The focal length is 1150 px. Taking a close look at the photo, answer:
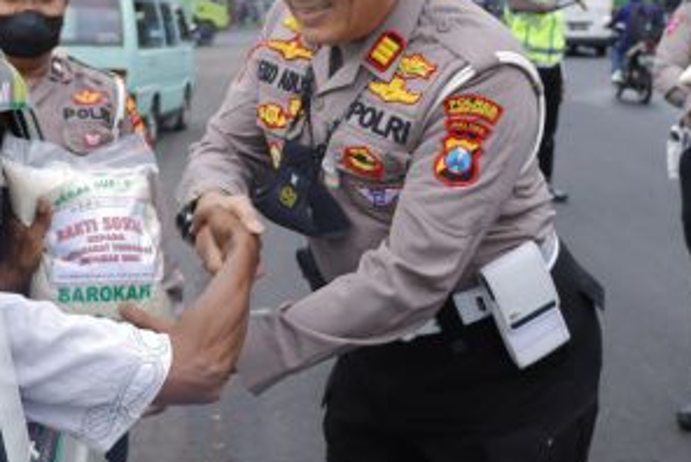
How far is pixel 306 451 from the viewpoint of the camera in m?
4.28

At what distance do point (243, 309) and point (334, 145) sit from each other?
46 cm

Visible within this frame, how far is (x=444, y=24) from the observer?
2061 millimetres

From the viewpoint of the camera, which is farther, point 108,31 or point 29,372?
point 108,31

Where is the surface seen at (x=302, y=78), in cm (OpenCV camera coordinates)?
(-8, -30, 226)

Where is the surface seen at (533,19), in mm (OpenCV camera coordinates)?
(1347, -1526, 8382)

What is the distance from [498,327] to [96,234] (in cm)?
74

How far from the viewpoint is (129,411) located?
1527mm

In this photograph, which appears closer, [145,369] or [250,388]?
[145,369]

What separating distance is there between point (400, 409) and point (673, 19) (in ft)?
9.32

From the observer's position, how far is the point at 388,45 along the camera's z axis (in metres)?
2.06

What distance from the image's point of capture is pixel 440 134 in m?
1.94

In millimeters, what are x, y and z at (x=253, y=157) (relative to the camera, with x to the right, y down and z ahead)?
(-194, -155, 2416)

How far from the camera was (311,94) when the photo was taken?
2.22 m

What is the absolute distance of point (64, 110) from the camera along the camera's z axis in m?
3.25

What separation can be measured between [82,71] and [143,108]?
7902mm

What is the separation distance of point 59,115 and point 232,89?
2.99ft

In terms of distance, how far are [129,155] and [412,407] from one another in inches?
27.3

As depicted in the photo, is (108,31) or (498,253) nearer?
(498,253)

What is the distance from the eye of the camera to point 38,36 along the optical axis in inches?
123

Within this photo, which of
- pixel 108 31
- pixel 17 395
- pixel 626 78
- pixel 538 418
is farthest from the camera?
pixel 626 78

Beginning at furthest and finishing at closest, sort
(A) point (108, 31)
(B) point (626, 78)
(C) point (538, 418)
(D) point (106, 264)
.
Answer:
(B) point (626, 78) → (A) point (108, 31) → (C) point (538, 418) → (D) point (106, 264)

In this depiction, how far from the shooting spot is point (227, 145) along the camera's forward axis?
7.90 ft
